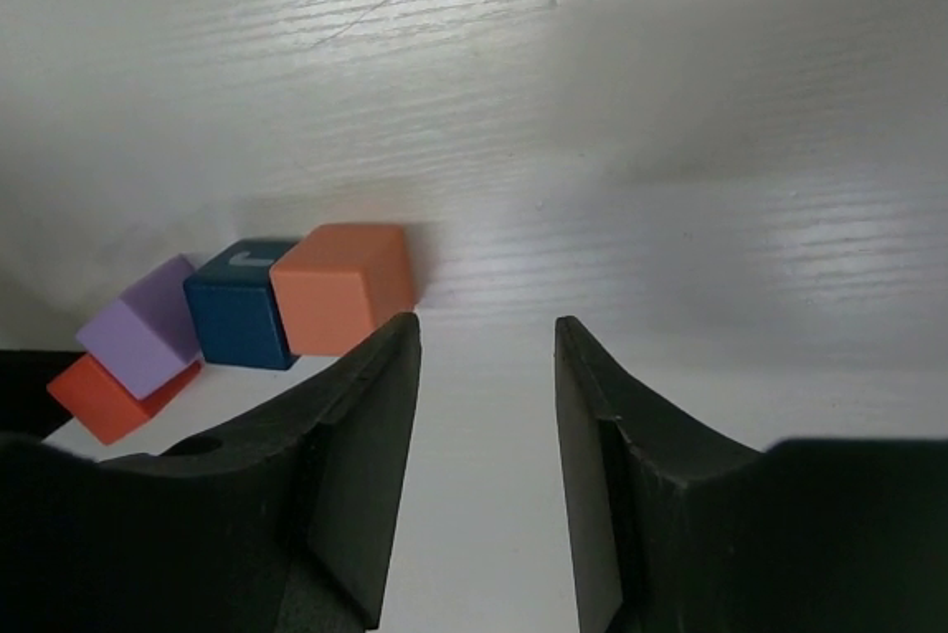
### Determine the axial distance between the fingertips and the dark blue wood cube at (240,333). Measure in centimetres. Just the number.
2.2

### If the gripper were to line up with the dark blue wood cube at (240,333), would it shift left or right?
left

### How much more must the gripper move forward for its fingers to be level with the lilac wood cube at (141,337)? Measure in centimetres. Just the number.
2.6

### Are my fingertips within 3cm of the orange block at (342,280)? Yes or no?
no

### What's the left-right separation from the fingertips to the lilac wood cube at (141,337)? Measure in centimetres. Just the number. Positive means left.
+11.0

